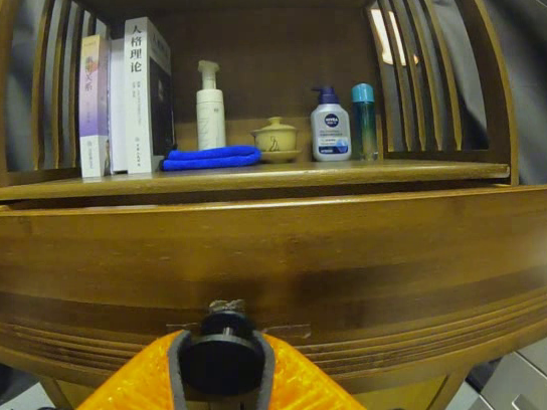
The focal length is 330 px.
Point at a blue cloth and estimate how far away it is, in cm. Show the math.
Position in the image: (250, 154)
Edges: (163, 161), (260, 154)
Span in the image = √((260 - 163)² + (161 - 154)²) = 97 px
Physical span ≈ 13.6 cm
Depth = focal length · physical span / span in the image = 330 · 13.6 / 97 = 46.3 cm
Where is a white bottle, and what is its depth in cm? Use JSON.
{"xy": [331, 131], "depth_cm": 49.8}
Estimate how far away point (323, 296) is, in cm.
15.8
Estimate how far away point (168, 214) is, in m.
0.158
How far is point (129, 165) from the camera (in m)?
0.441
